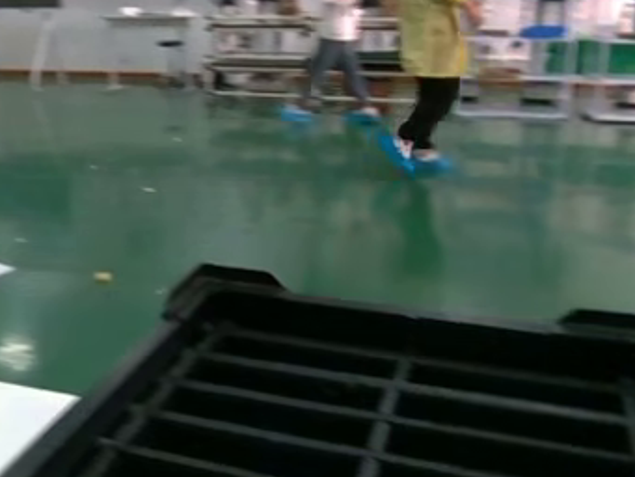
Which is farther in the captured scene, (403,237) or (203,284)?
(403,237)

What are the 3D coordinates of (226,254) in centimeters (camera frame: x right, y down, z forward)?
(-38.5, 6.5, 303.2)

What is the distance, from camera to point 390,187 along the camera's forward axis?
4.01 metres

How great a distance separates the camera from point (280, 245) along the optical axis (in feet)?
10.30

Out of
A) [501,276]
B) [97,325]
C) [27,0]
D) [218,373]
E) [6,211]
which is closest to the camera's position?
[218,373]

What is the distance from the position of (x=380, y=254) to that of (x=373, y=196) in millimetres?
821

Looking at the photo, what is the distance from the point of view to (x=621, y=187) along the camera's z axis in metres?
4.17

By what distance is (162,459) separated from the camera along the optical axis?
0.40 meters

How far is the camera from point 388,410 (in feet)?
1.52

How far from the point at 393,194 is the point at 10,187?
6.782 feet

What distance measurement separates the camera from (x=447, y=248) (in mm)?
3162

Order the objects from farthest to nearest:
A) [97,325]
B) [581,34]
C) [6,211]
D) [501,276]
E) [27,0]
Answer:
1. [27,0]
2. [581,34]
3. [6,211]
4. [501,276]
5. [97,325]

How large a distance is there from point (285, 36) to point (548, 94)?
220.2 cm

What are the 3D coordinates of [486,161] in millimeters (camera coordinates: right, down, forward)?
(1025, -479, 4631)

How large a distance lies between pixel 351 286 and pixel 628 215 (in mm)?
1708

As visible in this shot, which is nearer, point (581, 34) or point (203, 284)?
point (203, 284)

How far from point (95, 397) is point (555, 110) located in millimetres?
6072

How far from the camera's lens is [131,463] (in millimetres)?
401

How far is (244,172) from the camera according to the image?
4.23 meters

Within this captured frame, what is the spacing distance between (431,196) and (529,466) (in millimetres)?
3495

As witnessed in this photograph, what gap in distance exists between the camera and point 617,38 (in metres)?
5.47

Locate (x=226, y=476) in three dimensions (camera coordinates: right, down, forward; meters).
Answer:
(-0.049, 0.126, 0.388)

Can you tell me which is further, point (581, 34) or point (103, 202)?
point (581, 34)
